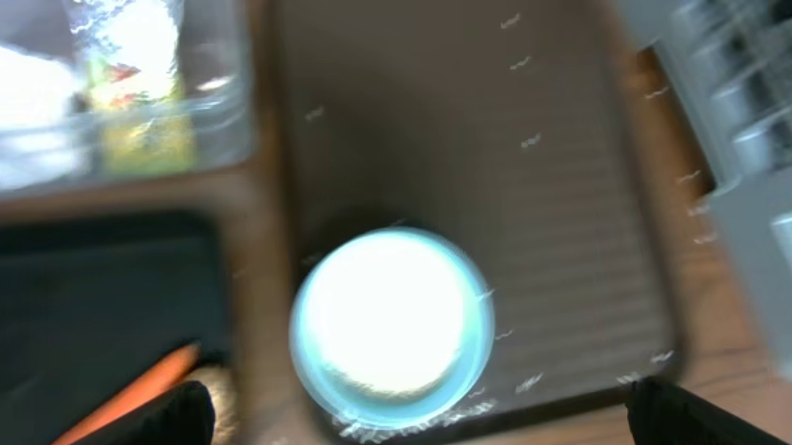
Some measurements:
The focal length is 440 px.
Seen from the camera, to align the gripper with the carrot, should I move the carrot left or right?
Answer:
Right
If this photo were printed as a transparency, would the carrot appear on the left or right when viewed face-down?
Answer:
Right
